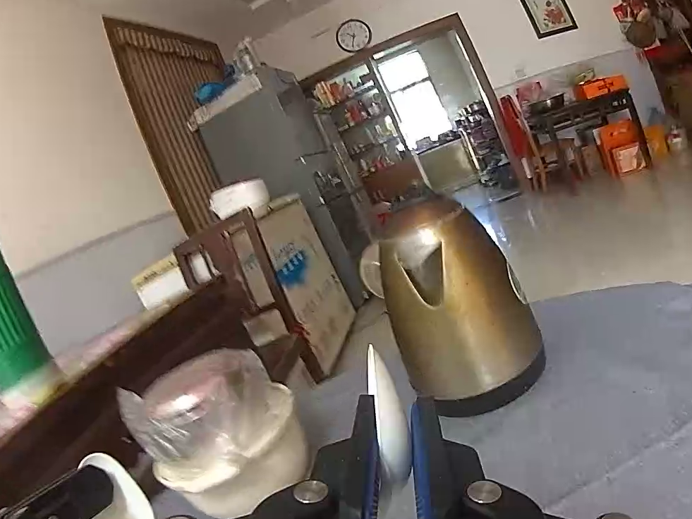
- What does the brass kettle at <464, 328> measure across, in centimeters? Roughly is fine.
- 14cm
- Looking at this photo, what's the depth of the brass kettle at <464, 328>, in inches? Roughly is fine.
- 16in
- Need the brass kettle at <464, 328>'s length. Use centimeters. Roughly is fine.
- 22cm
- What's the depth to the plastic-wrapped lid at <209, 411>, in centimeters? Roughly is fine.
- 37cm
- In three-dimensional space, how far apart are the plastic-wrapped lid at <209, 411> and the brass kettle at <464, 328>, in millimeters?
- 253mm
